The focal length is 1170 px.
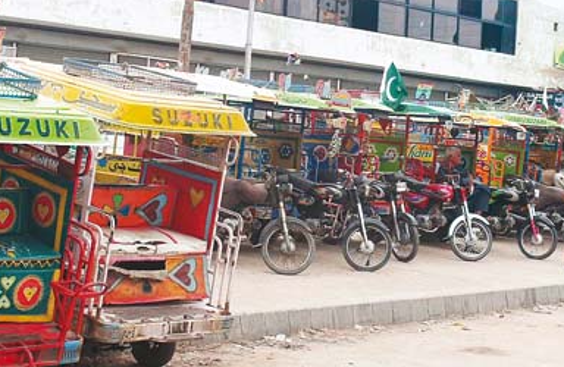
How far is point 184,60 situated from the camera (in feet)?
71.0

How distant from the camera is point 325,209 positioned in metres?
15.4

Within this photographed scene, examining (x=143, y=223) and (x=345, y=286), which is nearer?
(x=143, y=223)

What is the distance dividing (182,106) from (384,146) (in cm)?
1062

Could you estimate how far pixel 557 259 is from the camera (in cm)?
1837

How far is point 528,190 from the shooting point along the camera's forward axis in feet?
61.4

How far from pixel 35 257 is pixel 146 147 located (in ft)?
9.15

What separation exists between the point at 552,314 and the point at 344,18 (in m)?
25.2

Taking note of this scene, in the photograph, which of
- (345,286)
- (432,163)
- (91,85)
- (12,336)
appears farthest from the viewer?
(432,163)

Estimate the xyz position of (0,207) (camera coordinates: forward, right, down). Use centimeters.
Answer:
(826, -194, 17)

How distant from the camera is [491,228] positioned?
18801mm

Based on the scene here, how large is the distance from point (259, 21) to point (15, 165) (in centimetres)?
2637

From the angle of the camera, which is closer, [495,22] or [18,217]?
[18,217]

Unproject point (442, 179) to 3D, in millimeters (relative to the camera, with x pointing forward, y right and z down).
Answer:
(17886, 2475, -58)

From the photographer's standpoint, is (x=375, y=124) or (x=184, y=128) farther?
(x=375, y=124)

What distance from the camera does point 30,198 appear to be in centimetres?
840

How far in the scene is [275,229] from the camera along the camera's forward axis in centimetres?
1382

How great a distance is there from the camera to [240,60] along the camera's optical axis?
3482 centimetres

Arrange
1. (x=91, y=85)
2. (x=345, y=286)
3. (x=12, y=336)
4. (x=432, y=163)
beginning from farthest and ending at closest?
(x=432, y=163), (x=345, y=286), (x=91, y=85), (x=12, y=336)

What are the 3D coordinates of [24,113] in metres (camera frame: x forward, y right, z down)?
(7.31, -1.57, -0.43)

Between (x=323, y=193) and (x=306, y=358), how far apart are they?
17.5ft

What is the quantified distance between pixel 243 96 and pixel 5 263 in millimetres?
6386

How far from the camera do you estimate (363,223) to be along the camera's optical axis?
48.5 ft
